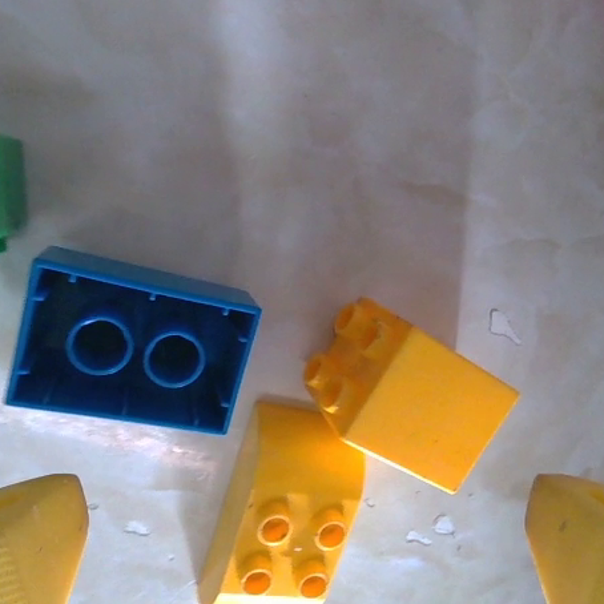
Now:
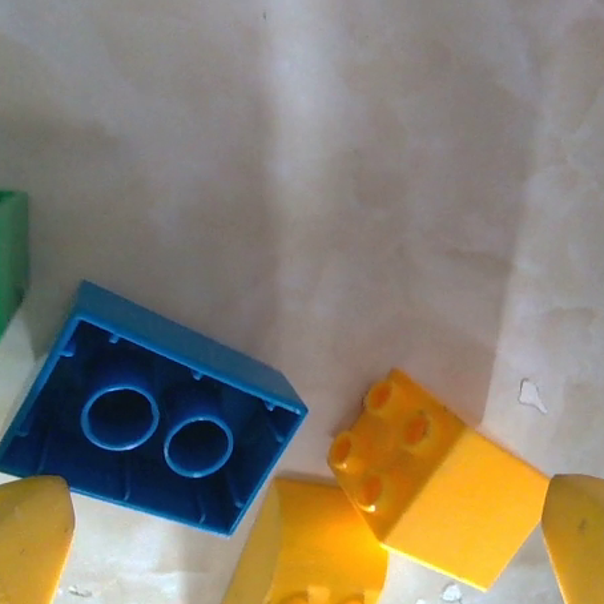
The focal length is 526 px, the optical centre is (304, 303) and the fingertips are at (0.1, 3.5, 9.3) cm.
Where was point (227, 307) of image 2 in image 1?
[199, 240]
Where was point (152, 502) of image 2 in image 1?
[149, 413]
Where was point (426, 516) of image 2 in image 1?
[382, 412]
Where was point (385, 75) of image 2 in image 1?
[325, 25]
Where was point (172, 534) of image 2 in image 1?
[166, 453]
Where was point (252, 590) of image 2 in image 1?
[238, 500]
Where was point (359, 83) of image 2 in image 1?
[302, 33]
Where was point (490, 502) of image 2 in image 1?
[445, 401]
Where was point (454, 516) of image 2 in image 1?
[411, 414]
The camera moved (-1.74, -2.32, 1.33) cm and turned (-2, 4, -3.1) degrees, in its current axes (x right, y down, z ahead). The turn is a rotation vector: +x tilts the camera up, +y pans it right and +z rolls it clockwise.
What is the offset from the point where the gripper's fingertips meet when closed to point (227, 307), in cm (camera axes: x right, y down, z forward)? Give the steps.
Same point in image 1: (199, 240)
Lens distortion: small
Corrected for the turn = (199, 240) rotated by (2, -4, 3.1) degrees = (164, 213)
Shift in y = 213 - 307 = -94 px
Pixels from centre = 213 - 303 = -90 px
Depth = (focal length * move down - pixels from centre * move ahead) / shift = (526 * (-2.32) - (-90) * 1.33) / (-94) = (-1220.32 - (-119.7)) / (-94) = -1100.62 / (-94) = 11.7 cm
Right of the camera = (x - centre x) * depth / focal length = (227 - 304) * 11.7 / 526 = -1.7 cm
Down from the camera = (y - centre y) * depth / focal length = (307 - 303) * 11.7 / 526 = 0.1 cm
Offset = (right, down, depth) - fingertips = (-1.7, 0.1, 11.7) - (0.1, 3.5, 9.3) = (-1.8, -3.4, 2.4) cm
Would closing now pinch that exact spot? no
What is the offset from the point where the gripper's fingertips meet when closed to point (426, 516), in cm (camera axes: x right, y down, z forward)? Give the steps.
Same point in image 1: (382, 412)
Lens distortion: small
Corrected for the turn = (382, 412) rotated by (2, -4, 3.1) degrees = (339, 395)
Shift in y = 395 - 516 = -121 px
Pixels from centre = 395 - 303 = 92 px
Depth = (focal length * move down - pixels from centre * move ahead) / shift = (526 * (-2.32) - 92 * 1.33) / (-121) = (-1220.32 - 122.36) / (-121) = -1342.68 / (-121) = 11.1 cm
Right of the camera = (x - centre x) * depth / focal length = (426 - 304) * 11.1 / 526 = 2.6 cm
Down from the camera = (y - centre y) * depth / focal length = (516 - 303) * 11.1 / 526 = 4.5 cm
Offset = (right, down, depth) - fingertips = (2.6, 4.5, 11.1) - (0.1, 3.5, 9.3) = (2.5, 1.0, 1.8) cm
Would closing now pinch that exact spot? maybe
